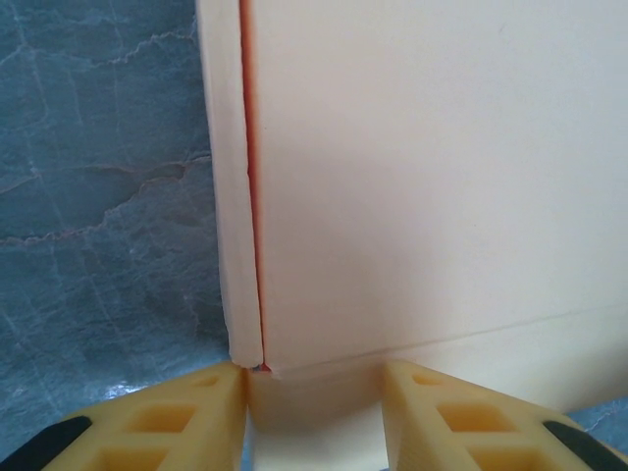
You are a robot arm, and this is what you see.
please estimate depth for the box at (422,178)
3.7 in
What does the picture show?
Two yellow gripper fingers reach toward a large pale, box-like object with a reddish gap along one side, on a dark blue-grey veined surface.
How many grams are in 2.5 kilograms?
There are 2500 grams in 2.5 kilograms.
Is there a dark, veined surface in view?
Yes, a dark blue-grey surface with vein-like lines is in view.
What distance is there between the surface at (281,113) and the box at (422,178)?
1.5 in
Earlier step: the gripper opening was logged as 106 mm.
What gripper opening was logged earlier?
The logged gripper opening was 106 mm.
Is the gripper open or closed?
The gripper is open, with a gap between its two fingers.
